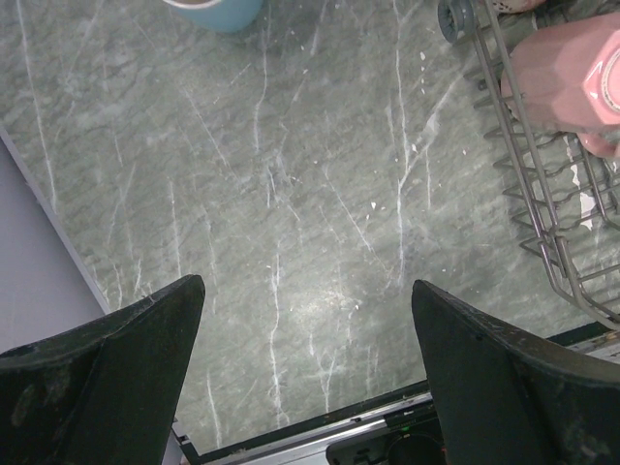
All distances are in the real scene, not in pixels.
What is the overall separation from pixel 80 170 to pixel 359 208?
0.943ft

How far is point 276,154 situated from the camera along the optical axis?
373 millimetres

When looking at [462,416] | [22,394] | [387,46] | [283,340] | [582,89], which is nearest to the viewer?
[22,394]

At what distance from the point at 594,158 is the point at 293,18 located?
31.5 centimetres

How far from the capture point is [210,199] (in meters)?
0.387

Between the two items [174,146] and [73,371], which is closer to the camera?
[73,371]

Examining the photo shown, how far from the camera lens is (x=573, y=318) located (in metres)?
0.403

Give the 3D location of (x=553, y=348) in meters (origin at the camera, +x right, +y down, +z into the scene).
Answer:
(0.052, 0.024, 0.080)

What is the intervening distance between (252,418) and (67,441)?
0.421 metres

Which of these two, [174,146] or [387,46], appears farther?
[174,146]

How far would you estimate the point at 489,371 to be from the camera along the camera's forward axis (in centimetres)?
8.7

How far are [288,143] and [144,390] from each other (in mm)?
298

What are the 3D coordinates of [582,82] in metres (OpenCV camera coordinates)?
(0.177, -0.098, 0.242)

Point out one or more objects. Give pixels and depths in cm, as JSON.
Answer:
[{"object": "table", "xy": [308, 283], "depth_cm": 40.5}, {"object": "pink mug", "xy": [572, 77], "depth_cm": 24.9}]

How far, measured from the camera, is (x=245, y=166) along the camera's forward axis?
14.85 inches

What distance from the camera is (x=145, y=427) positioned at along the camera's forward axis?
0.106 metres

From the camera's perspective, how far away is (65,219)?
398 millimetres

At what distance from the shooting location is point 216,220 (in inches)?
15.44
